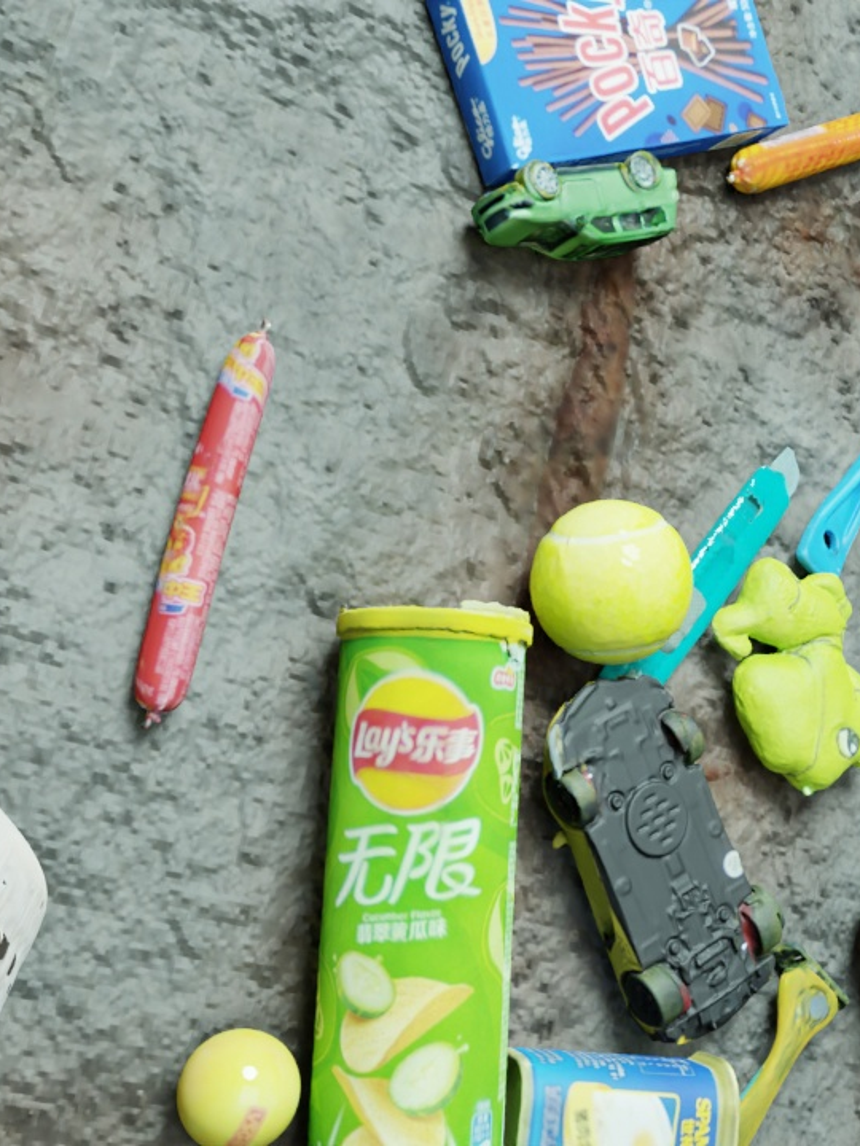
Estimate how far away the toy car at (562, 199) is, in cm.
60.5
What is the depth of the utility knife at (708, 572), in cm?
63.6
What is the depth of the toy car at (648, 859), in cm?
58.9
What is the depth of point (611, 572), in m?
0.546
